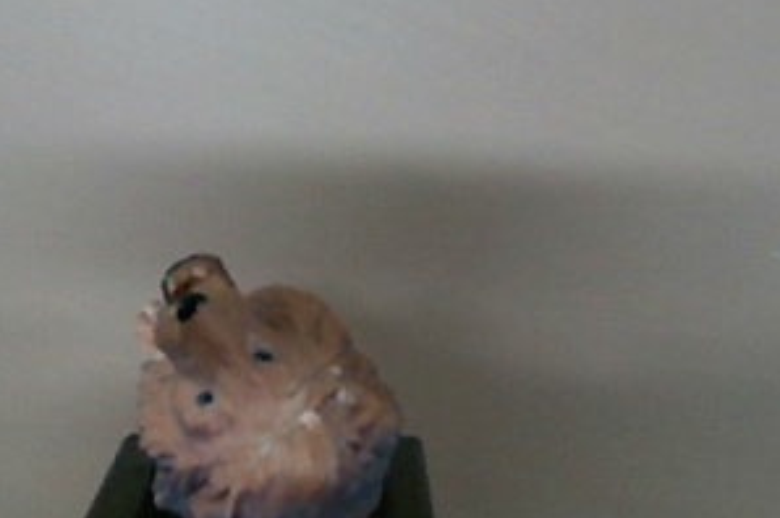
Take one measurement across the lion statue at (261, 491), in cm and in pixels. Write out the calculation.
Real span ≈ 3.2 cm
Opposite edges: (153, 491), (380, 491)
Apparent span = 380 - 153 = 227 px
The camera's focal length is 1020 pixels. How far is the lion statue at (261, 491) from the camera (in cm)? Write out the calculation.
Depth = focal length · real span / apparent span = 1020 · 3.2 / 227 = 14.4 cm
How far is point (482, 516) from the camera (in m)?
0.269
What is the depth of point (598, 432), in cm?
26.7
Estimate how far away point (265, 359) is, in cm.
14.5
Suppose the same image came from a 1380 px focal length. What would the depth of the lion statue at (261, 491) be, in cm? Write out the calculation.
Depth = focal length · real span / apparent span = 1380 · 3.2 / 227 = 19.5 cm
